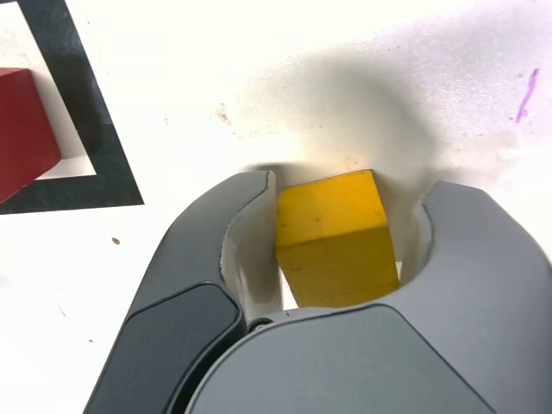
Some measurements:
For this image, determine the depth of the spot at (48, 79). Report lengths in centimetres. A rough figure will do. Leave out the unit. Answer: 13
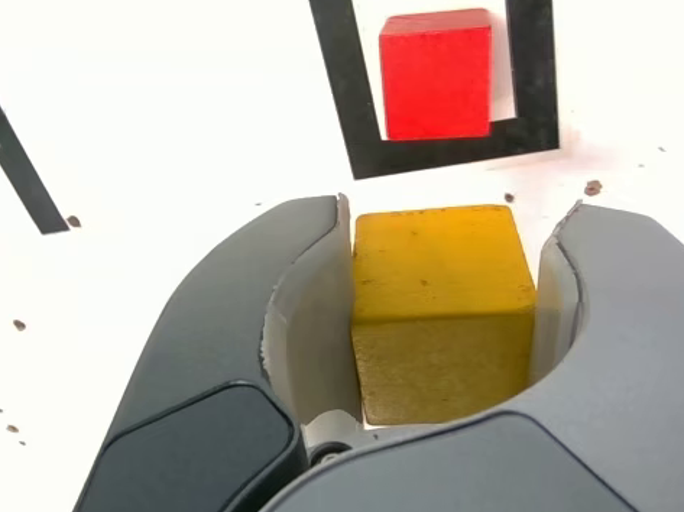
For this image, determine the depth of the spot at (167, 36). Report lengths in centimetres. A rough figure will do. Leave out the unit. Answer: 26
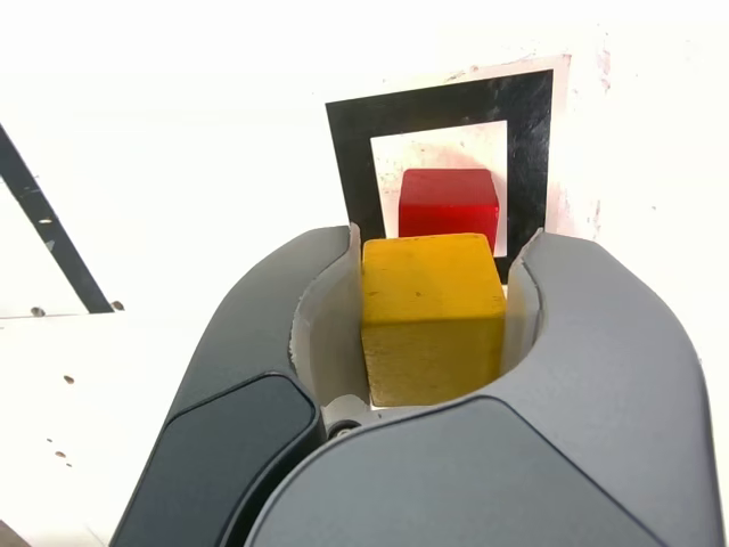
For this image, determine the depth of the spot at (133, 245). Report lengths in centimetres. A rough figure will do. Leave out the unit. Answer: 26
